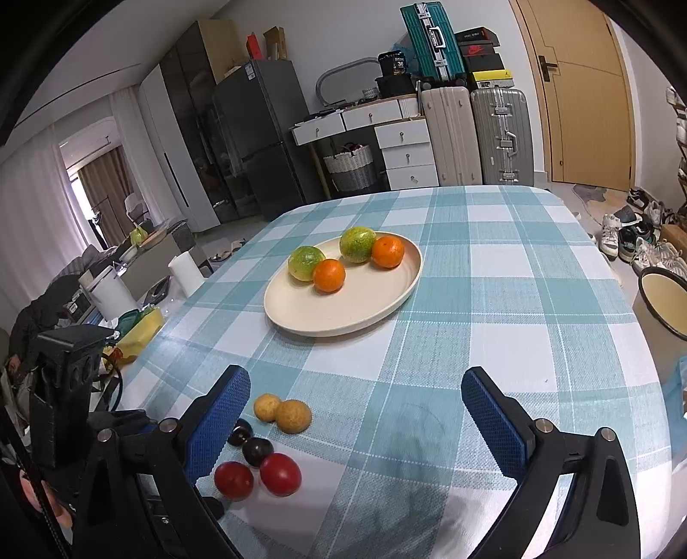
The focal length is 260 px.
distance from camera to the small orange near <330, 272> ... 307mm
the small orange near <330, 272> width (real) ... 39mm
the paper towel roll near <182, 266> camera distance ... 601mm
depth of the plate near <373, 292> ... 304mm
